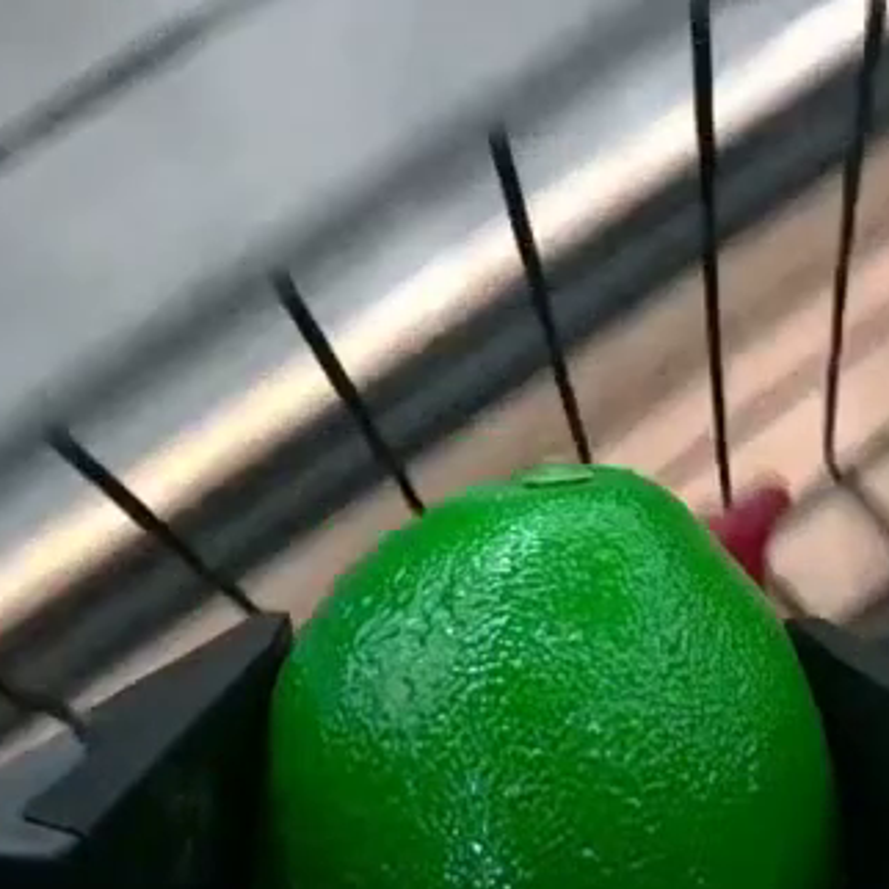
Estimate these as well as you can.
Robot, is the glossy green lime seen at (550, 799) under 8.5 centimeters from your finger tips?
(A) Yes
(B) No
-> (A)
